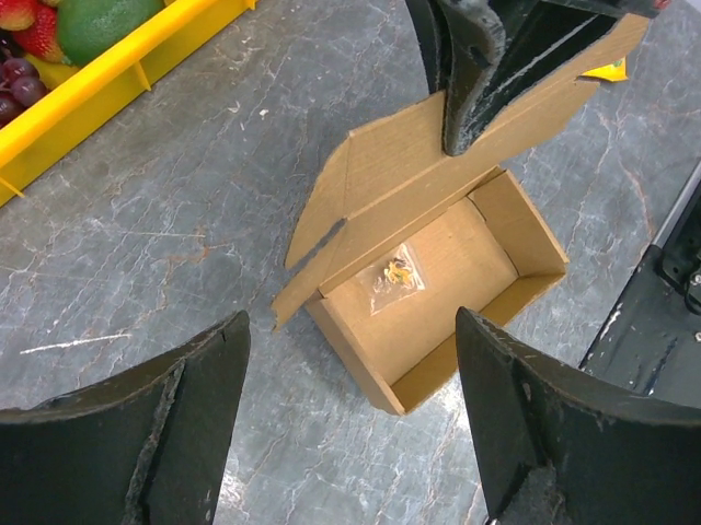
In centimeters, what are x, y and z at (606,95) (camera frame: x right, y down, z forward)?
(26.9, -18.2, 46.0)

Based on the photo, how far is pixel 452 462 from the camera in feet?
1.072

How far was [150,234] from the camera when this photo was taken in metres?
0.326

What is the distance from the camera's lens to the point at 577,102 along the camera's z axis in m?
0.283

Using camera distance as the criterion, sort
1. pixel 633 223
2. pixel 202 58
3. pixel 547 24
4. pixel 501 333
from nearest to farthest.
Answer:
1. pixel 501 333
2. pixel 547 24
3. pixel 202 58
4. pixel 633 223

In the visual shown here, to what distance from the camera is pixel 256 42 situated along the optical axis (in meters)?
0.390

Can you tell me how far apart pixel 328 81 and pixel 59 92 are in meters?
0.212

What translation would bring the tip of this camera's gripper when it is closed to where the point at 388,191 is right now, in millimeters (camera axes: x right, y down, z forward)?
(16, -52, 44)

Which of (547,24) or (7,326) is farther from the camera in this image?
(7,326)

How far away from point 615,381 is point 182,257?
377mm

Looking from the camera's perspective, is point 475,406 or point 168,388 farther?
point 475,406

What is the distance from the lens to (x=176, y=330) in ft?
1.025

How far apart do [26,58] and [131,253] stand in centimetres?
17.9

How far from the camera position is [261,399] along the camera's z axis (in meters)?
0.312

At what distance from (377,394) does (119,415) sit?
8.97 inches

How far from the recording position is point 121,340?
0.303m

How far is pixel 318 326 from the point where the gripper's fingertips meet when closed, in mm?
189

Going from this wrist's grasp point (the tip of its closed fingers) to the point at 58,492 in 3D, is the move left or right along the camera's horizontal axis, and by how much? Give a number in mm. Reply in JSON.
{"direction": "left", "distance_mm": 38}

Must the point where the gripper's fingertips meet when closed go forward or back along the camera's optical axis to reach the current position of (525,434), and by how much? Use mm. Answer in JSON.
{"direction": "back", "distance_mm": 62}

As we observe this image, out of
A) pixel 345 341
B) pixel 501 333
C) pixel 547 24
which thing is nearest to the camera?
pixel 501 333

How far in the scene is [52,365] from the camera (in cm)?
29.1

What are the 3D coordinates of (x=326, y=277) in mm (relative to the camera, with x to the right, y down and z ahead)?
(-18, 8, 249)

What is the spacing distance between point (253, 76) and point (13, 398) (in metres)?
0.306

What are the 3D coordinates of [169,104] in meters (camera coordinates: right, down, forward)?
(-0.158, -0.133, 0.357)

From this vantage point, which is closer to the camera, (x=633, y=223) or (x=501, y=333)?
(x=501, y=333)

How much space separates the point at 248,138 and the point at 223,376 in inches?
11.29

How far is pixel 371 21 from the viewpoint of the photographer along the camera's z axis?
1.387 feet
